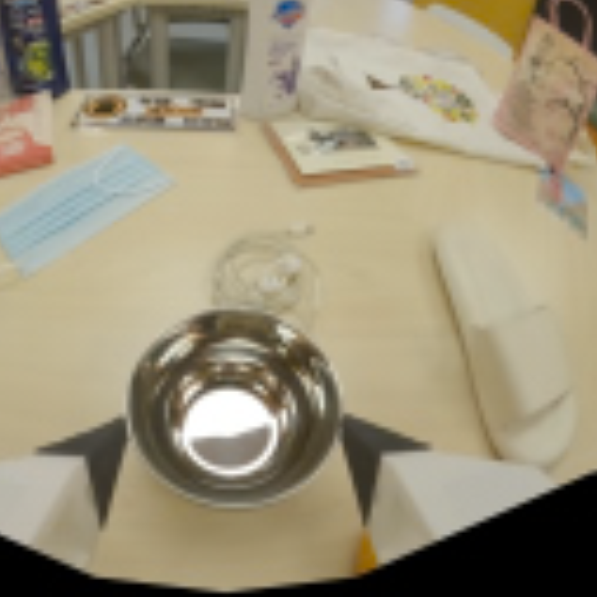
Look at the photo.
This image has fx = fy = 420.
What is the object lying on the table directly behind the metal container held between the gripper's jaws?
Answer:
It is a coiled white cable.
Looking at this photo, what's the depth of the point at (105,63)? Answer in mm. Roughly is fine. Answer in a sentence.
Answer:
The estimated depth of the point at (105,63) from the camera is 890mm.
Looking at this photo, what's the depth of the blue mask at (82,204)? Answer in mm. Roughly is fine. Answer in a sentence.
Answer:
Seen from the camera, the blue mask at (82,204) lies at a depth of 330mm.
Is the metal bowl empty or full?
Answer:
It is empty.
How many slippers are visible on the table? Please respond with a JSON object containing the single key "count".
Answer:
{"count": 1}
